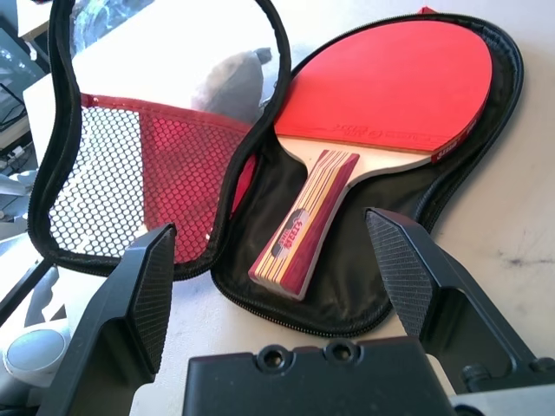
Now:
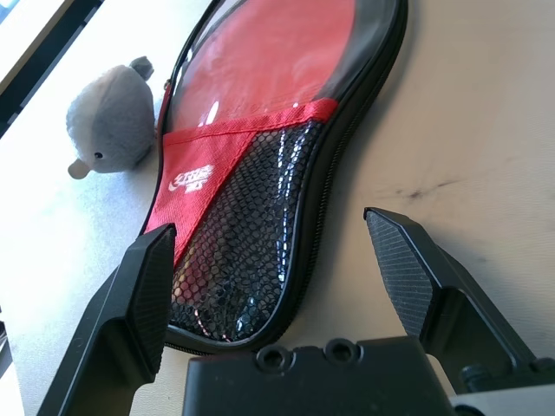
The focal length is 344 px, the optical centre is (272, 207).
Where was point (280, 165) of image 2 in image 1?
moved
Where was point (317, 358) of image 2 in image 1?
on the gripper
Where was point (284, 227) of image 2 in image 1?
hidden
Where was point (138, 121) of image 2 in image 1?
[249, 106]
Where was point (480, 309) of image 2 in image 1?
on the gripper
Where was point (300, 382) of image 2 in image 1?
on the gripper
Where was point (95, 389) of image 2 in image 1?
on the gripper
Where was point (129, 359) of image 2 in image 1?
on the gripper
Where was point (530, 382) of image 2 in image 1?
on the gripper
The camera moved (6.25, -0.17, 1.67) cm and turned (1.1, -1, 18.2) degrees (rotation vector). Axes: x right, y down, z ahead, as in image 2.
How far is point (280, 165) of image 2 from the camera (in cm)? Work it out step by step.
Same point in image 1: it moved, so can't triangulate
Estimated depth ~ 16.8 cm
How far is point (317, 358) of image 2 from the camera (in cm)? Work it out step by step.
Same point in image 1: it moves with the camera, so can't triangulate
Estimated depth ~ 6.1 cm
